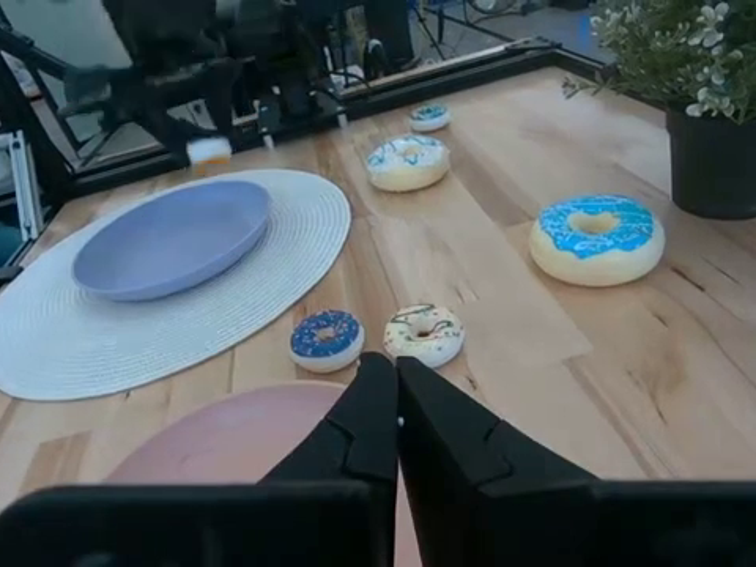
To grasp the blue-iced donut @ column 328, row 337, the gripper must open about five centimetres.
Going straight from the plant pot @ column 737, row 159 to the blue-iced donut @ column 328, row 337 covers twenty-eight centimetres.
